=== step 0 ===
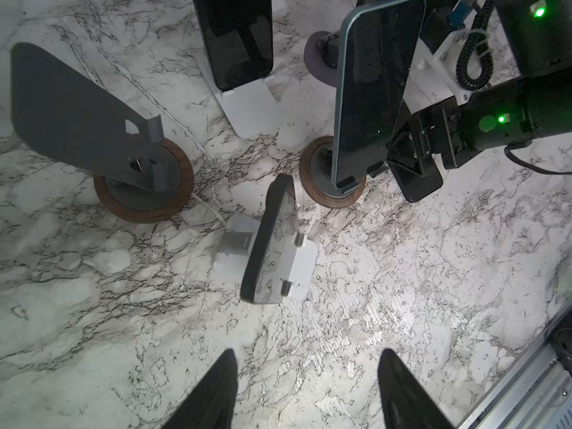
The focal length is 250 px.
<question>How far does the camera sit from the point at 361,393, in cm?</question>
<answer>~28.8cm.</answer>
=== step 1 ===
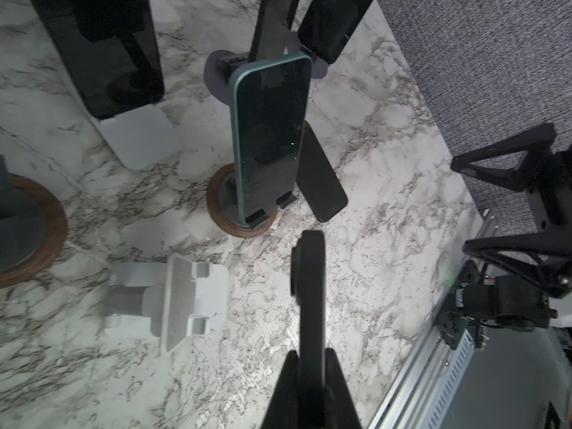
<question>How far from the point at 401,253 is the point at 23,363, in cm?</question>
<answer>~49.3cm.</answer>
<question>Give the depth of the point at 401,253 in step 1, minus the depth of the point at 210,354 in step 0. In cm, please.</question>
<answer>18.4cm.</answer>
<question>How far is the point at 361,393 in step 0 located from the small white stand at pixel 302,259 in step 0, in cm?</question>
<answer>~16.6cm.</answer>
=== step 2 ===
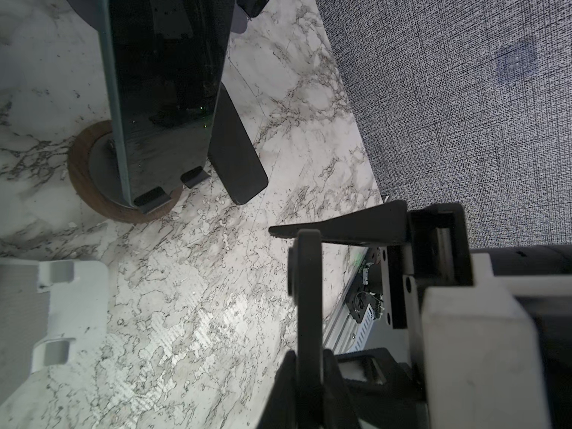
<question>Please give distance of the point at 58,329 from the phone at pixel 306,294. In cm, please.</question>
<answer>~22.1cm.</answer>
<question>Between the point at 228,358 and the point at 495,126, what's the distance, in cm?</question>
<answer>~70.8cm.</answer>
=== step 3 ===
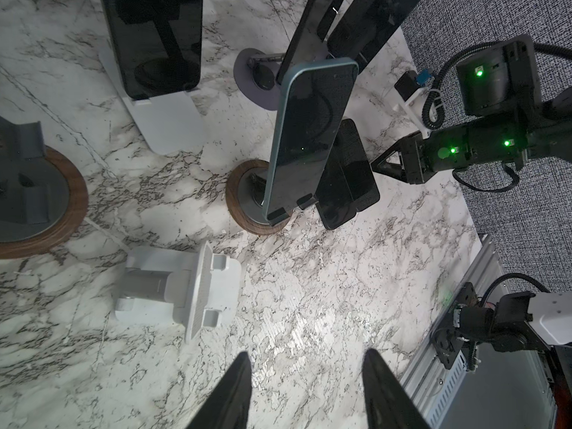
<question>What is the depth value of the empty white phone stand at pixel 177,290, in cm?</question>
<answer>~18.6cm.</answer>
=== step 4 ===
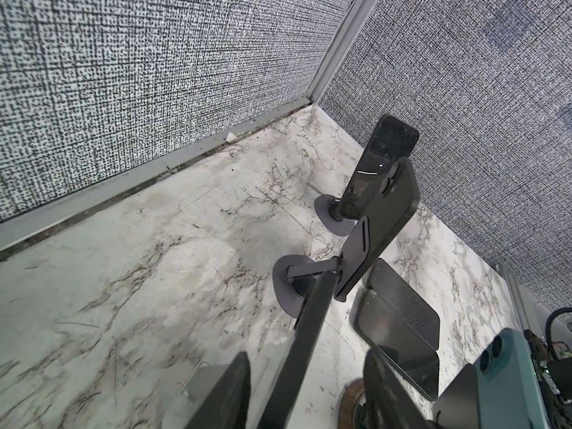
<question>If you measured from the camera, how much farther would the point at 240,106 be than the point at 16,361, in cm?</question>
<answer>~27.4cm.</answer>
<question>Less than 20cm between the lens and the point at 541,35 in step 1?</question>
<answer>No.</answer>
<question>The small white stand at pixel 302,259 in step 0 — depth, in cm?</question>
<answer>~29.7cm.</answer>
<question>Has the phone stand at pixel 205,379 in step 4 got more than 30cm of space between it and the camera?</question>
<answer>No.</answer>
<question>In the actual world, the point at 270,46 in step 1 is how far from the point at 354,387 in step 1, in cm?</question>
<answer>~43.6cm.</answer>
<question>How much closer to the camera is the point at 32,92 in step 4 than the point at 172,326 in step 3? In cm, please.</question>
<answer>5.3cm.</answer>
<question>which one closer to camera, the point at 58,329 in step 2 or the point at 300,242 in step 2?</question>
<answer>The point at 300,242 in step 2.</answer>
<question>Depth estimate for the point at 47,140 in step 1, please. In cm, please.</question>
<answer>~26.3cm.</answer>
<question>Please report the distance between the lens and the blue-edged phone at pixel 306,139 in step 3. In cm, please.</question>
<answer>~21.1cm.</answer>
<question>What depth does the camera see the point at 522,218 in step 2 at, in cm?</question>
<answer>~60.6cm.</answer>
